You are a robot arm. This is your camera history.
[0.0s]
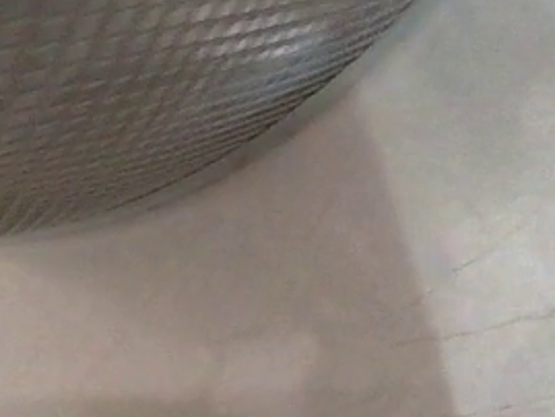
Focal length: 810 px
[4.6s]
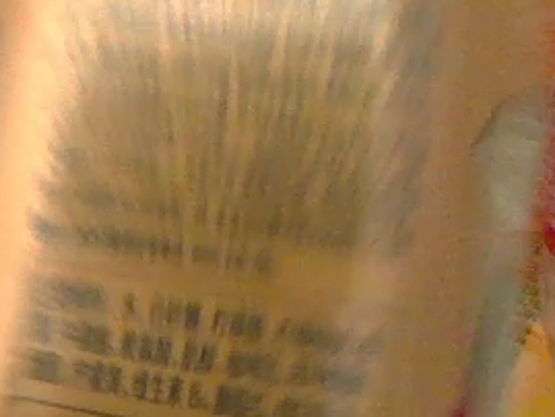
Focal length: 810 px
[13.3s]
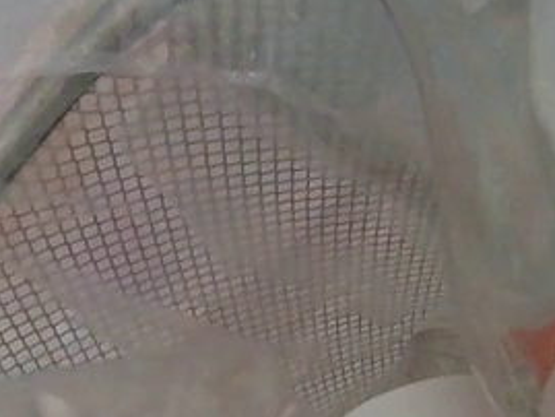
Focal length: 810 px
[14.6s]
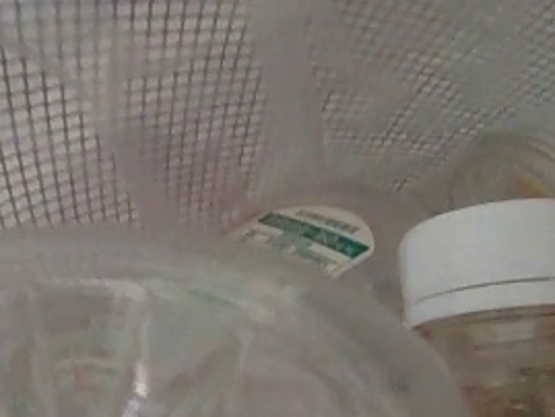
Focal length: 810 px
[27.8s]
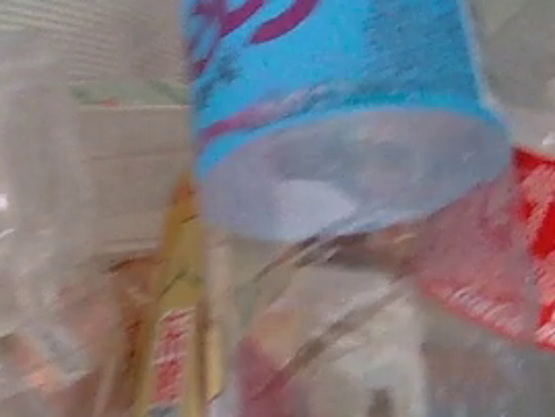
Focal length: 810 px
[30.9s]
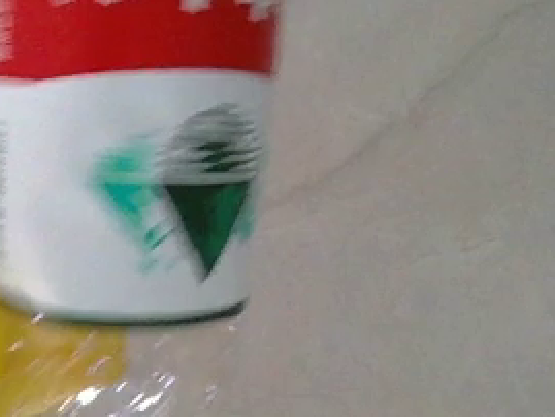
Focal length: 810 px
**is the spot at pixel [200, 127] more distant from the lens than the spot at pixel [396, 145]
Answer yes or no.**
No.

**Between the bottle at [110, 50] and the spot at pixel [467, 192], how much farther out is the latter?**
About 24.2 cm.

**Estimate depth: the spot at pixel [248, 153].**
About 13.2 cm.

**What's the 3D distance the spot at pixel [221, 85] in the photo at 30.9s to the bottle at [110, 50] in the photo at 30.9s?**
About 1.8 cm.

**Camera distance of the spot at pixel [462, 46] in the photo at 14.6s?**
About 17.4 cm.

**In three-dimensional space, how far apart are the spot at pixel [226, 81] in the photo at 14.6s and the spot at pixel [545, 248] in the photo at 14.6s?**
About 6.7 cm.

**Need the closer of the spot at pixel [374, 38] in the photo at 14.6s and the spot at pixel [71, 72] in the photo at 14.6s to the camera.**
The spot at pixel [71, 72] in the photo at 14.6s.

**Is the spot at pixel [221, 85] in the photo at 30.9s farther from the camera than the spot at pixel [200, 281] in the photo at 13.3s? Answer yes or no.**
No.

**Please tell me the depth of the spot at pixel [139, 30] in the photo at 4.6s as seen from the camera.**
About 8.1 cm.

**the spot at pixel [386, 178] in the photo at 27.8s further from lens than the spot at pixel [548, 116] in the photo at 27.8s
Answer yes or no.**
No.

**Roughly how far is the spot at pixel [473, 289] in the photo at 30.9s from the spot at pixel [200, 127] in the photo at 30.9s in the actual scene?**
About 24.4 cm.

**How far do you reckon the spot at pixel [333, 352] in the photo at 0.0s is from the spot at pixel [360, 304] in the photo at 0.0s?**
About 1.0 cm.

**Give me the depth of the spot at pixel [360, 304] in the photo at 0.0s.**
About 14.6 cm.

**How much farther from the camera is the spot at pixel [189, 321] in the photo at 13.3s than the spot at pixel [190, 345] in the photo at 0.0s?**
3.9 cm.

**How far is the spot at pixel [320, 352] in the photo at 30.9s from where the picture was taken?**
About 39.0 cm.

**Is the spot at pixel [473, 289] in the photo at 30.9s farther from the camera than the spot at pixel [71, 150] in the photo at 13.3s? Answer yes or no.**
Yes.

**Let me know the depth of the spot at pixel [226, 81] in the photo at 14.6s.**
About 16.0 cm.

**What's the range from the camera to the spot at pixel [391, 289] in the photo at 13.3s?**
About 21.6 cm.

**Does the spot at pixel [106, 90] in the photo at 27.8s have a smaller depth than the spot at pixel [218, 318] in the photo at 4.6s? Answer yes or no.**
No.

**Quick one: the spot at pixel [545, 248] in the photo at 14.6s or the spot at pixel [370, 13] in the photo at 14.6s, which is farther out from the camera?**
The spot at pixel [370, 13] in the photo at 14.6s.

